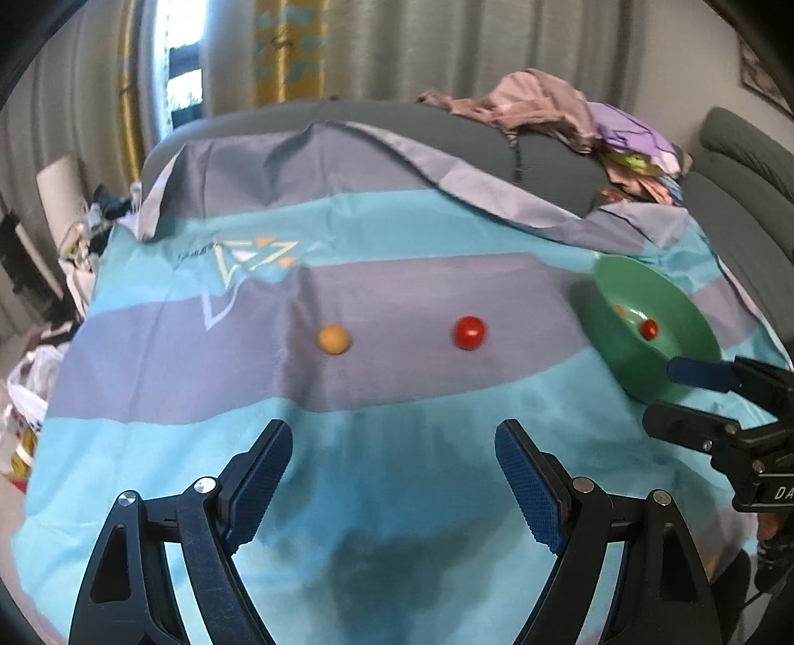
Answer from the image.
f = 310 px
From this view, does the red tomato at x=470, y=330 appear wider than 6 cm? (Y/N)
N.

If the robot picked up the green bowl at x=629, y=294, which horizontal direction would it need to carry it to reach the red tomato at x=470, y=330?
left

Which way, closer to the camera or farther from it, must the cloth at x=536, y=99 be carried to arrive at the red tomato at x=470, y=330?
closer

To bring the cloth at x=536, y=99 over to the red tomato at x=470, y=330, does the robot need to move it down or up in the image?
down

